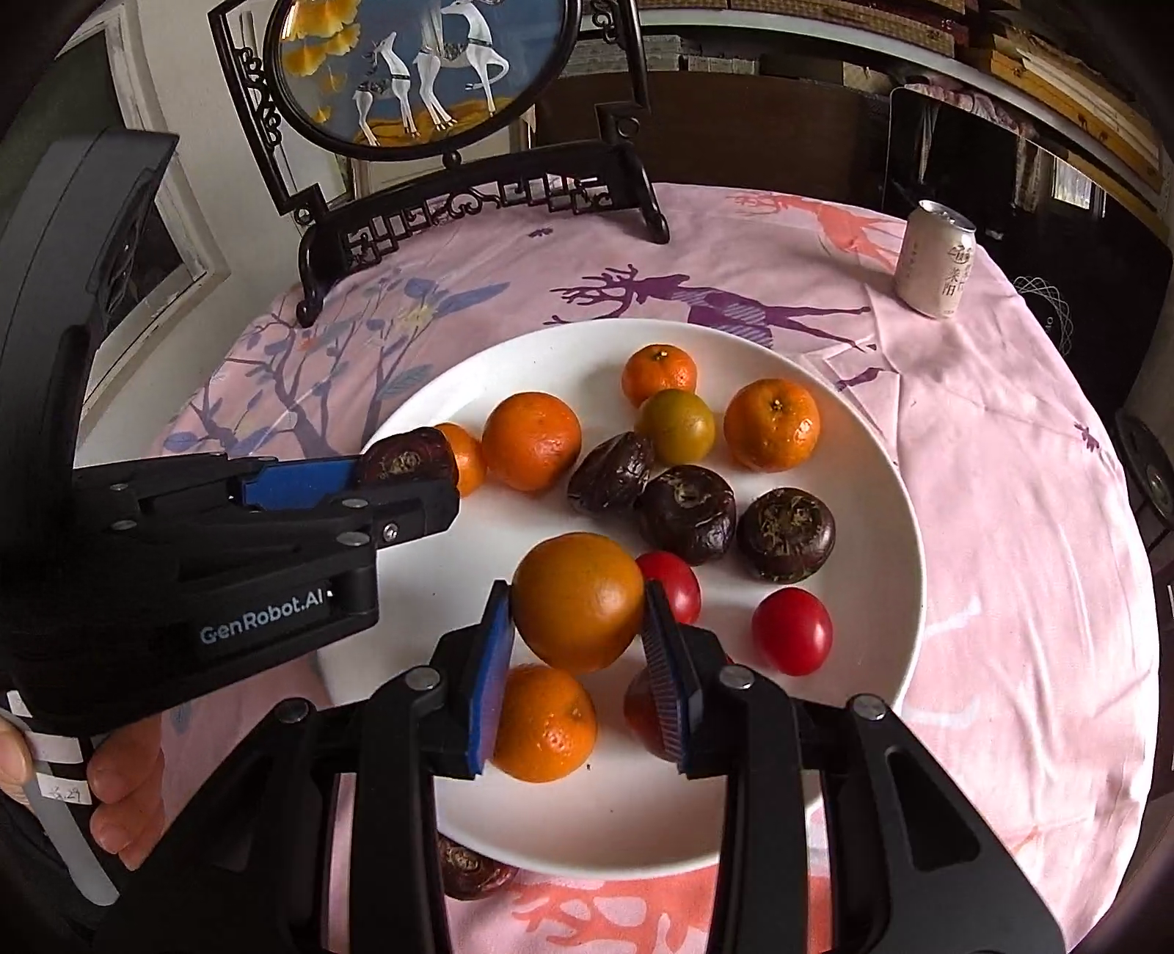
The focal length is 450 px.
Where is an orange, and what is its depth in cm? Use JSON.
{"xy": [577, 594], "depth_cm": 10.6}
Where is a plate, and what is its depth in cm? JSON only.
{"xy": [625, 816], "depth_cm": 11.9}
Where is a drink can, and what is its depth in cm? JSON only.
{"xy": [935, 263], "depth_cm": 23.6}
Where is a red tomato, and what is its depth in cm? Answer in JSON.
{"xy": [792, 624], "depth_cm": 13.5}
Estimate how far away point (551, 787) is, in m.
0.13
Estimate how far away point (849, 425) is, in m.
0.18
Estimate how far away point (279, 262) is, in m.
1.02
